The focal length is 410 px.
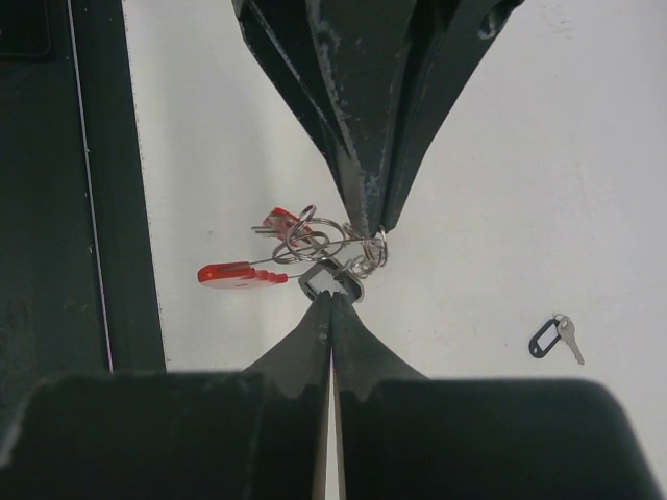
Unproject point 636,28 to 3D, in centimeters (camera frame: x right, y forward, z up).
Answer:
(38.3, 51.2, 28.8)

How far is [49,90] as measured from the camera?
0.952 feet

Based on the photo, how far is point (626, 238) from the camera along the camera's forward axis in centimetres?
45.8

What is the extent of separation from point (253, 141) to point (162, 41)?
0.348ft

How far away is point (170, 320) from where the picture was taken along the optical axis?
0.980 ft

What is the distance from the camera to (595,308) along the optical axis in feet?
1.411

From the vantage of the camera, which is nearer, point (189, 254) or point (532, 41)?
point (189, 254)

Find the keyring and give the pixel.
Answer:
[314, 240]

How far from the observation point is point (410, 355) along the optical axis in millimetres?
355

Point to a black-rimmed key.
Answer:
(331, 282)

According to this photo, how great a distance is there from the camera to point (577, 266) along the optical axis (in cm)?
43.0

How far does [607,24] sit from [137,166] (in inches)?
22.24

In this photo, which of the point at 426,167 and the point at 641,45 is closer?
the point at 426,167

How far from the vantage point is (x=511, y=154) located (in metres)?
0.421

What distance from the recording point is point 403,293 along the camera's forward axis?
0.361 m

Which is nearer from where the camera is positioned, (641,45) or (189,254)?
(189,254)

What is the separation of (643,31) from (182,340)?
652mm

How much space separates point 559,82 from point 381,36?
48.0 cm

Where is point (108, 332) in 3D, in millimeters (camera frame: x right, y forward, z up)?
(-159, 285, -55)

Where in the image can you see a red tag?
[241, 273]
